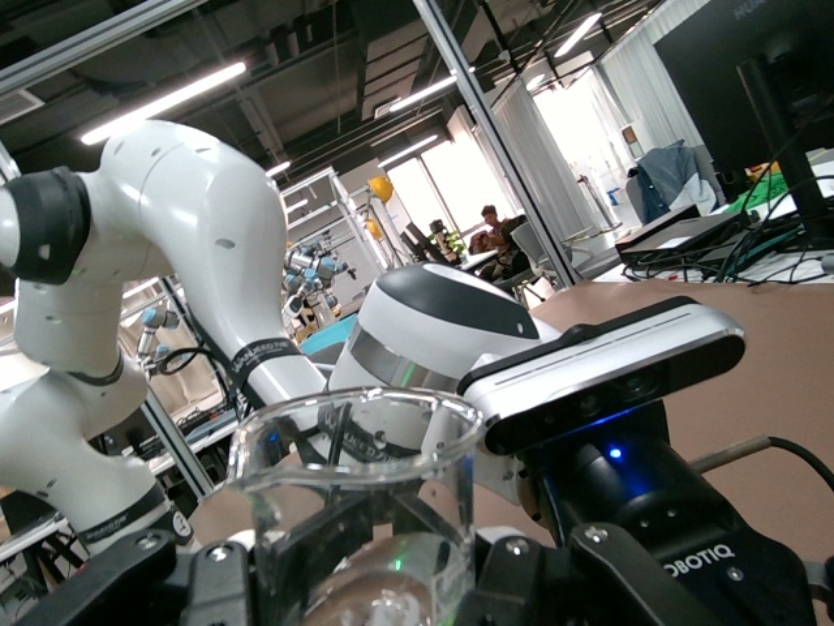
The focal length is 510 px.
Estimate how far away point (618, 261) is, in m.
1.457
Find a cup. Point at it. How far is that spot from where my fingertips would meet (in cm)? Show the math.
Where the fingertips would meet: at (386, 498), depth ≈ 16.4 cm
Cup: at (355, 476), depth ≈ 9.7 cm
Forward = object depth - fingertip depth = 9.7 - 16.4 = -6.7 cm
Right of the fingertips ≈ -0.2 cm
Down from the fingertips ≈ -2.9 cm
Distance = √(forward² + right² + down²) = √((-6.7)² + (-0.2)² + (-2.9)²) = 7.3 cm
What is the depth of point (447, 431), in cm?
13.2
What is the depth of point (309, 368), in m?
0.393
